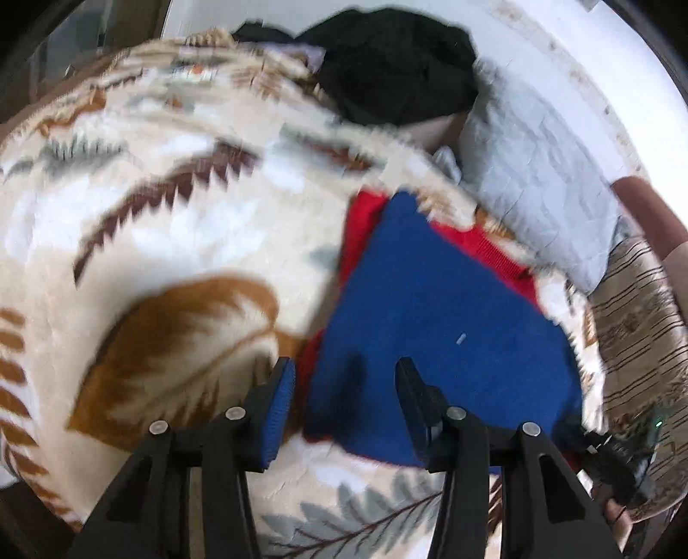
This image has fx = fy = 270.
Input: At which pixel can you see the red knit garment, and how far away, in inches? Write "skip" for anything that's not in the picture.
Output: (486, 249), 12.2 inches
Input: Can the camera see the blue knit garment right now?
Output: Yes
Input: is there a grey quilted pillow here
Output: Yes
Input: From where this photo was taken, how far away is the leaf-patterned blanket at (172, 215)? Answer in a sentence. Write "skip" for anything that's not in the picture.
Output: It's roughly 6.4 inches from the lens.
